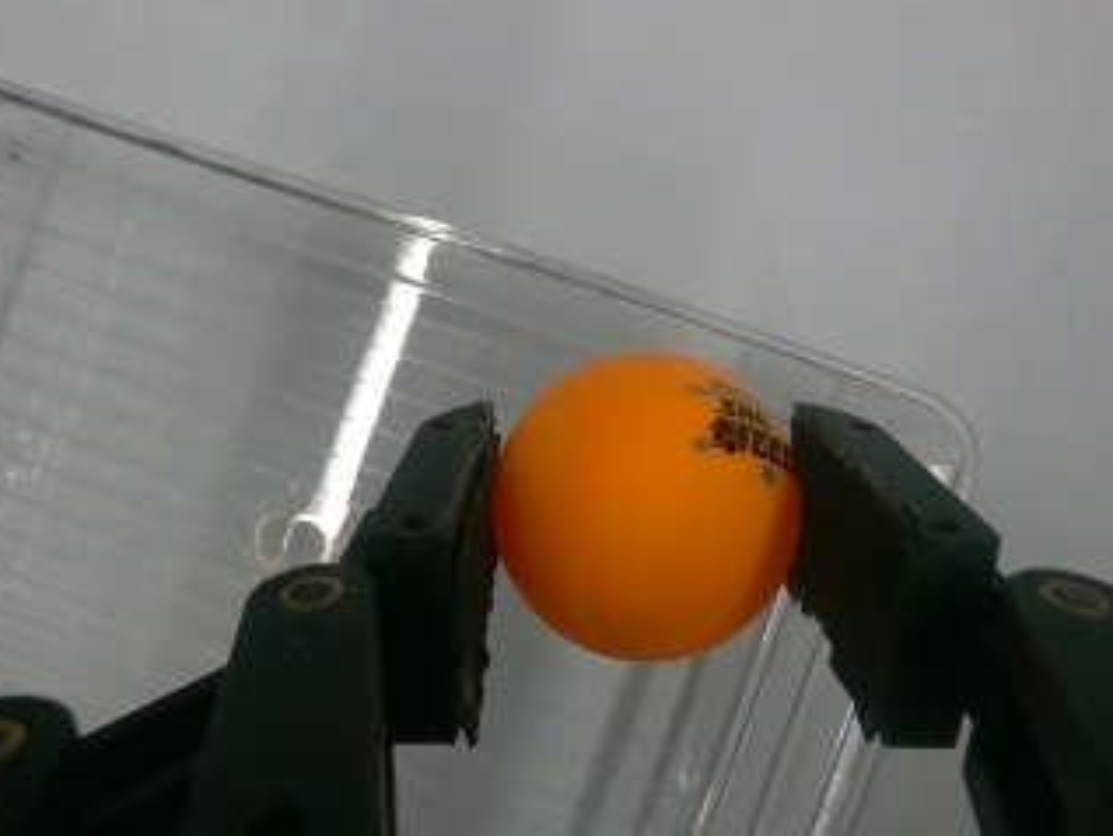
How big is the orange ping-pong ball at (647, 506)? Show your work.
Real size ≈ 3.3 cm
Endpoints: (647, 355), (647, 659)
Apparent size = 659 − 355 = 304 px
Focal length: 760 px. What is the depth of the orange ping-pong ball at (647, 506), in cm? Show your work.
Distance from the camera = focal length × real size / apparent size = 760 × 3.3 / 304 = 8.2 cm
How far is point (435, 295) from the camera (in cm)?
20.4
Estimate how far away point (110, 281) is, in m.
0.21
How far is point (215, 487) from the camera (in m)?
0.21
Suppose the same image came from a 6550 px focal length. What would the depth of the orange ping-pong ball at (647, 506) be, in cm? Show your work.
Distance from the camera = focal length × real size / apparent size = 6550 × 3.3 / 304 = 71.1 cm
